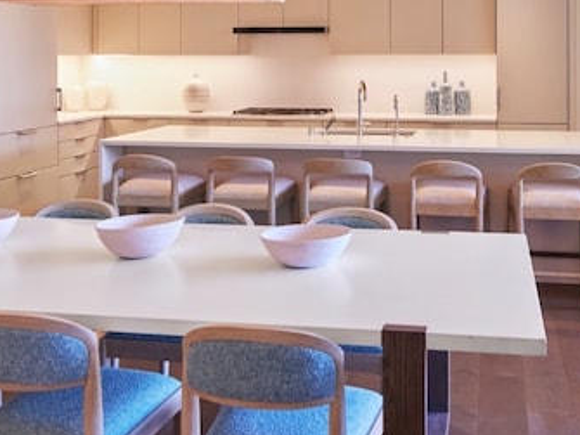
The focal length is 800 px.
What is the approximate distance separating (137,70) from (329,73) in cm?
178

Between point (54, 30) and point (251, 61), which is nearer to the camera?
point (54, 30)

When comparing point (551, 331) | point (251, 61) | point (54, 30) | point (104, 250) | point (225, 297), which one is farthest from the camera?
point (251, 61)

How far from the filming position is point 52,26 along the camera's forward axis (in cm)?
598

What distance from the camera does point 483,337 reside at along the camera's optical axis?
150cm

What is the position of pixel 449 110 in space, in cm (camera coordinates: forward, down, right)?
(665, -91, 135)

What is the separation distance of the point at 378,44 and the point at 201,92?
1659mm

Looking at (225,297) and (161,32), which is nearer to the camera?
(225,297)

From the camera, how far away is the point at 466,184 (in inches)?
157

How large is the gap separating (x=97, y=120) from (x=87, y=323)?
5409 millimetres

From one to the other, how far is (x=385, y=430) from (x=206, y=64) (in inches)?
238

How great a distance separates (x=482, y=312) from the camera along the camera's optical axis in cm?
163

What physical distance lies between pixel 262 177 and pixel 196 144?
0.39 metres

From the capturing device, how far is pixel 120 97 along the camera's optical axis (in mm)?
7531

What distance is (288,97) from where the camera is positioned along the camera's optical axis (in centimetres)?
712

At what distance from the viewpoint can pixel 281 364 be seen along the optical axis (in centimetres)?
150

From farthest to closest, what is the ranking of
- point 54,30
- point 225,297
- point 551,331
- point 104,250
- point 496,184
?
point 54,30 → point 496,184 → point 551,331 → point 104,250 → point 225,297

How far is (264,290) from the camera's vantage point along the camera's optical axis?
1.86 m

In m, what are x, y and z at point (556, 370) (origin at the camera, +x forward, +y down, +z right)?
(3.09, 0.60, 1.05)

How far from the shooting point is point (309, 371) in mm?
1494

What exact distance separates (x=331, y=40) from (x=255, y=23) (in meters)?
0.68

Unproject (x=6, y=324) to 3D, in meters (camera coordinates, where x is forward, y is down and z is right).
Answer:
(1.64, 0.21, -0.55)

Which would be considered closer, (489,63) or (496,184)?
(496,184)
